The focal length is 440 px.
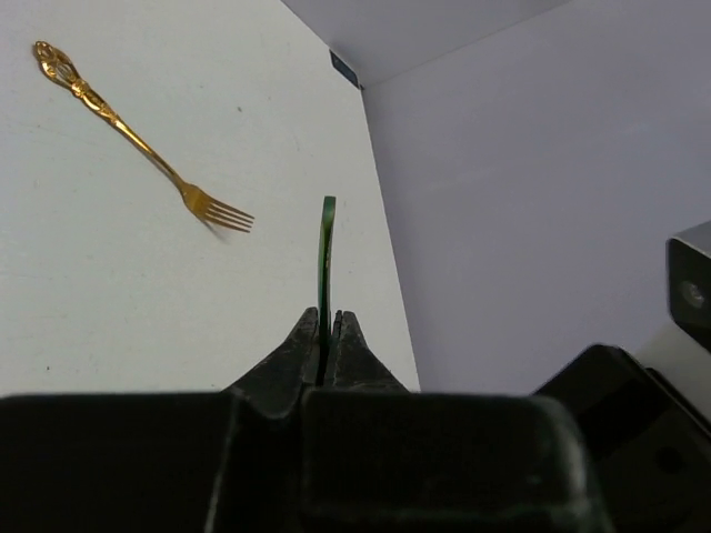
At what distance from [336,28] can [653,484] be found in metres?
0.748

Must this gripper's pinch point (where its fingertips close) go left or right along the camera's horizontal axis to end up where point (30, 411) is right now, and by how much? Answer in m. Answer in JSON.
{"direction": "left", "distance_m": 0.020}

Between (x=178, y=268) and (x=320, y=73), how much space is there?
1.523 feet

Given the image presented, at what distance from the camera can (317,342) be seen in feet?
0.362

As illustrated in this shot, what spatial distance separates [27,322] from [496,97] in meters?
0.785

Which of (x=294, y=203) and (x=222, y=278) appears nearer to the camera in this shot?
(x=222, y=278)

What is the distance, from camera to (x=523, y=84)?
30.19 inches

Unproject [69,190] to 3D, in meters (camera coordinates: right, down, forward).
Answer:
(-0.187, -0.054, 0.290)

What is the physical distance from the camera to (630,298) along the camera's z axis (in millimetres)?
690

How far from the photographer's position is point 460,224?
0.811 m

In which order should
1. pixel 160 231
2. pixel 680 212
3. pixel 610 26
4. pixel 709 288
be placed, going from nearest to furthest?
pixel 709 288, pixel 160 231, pixel 680 212, pixel 610 26

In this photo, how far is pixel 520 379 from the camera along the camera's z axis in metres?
0.763

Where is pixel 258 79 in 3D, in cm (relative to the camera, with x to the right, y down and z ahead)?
(-10.7, -23.1, 52.4)

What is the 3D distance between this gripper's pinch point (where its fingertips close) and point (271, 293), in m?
0.320

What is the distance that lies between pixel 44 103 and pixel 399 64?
0.693 meters

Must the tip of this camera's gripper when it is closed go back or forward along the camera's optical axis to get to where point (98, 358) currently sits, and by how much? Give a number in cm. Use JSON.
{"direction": "forward", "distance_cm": 13.4}

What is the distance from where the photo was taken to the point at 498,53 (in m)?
0.787

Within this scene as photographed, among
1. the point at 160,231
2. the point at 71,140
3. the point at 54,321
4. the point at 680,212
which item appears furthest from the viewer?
the point at 680,212

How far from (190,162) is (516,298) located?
23.40 inches

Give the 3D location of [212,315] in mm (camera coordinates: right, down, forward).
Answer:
(-117, 39, 381)

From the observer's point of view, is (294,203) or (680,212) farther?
(680,212)

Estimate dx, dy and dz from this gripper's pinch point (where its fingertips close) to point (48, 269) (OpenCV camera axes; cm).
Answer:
(-18.0, -1.8, 11.8)

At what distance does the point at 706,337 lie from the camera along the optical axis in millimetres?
145

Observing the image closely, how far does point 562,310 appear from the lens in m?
0.733

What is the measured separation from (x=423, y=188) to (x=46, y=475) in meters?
0.849

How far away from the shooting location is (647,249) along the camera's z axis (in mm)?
680

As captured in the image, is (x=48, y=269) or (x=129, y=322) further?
(x=129, y=322)
